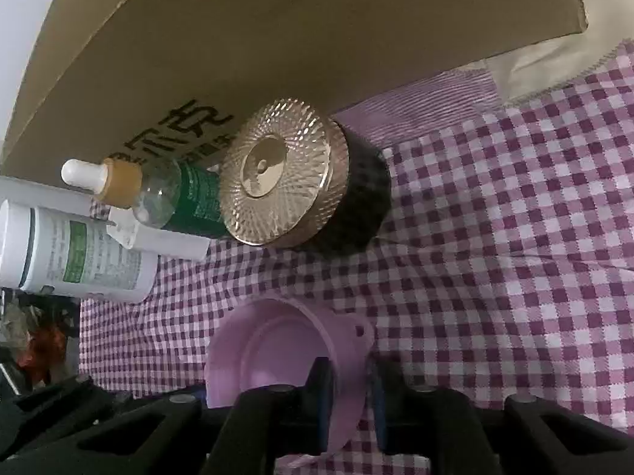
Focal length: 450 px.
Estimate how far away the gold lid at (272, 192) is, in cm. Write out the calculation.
Actual size ≈ 5.0 cm
Edges: (242, 242), (321, 115)
Size in the image = √((321 − 242)² + (242 − 115)²) = 150 px
Distance from the camera = focal length × actual size ÷ size in the image = 450 × 5.0 ÷ 150 = 15.0 cm
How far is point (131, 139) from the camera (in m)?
0.19
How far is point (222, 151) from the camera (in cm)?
21.3
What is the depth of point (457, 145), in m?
0.15
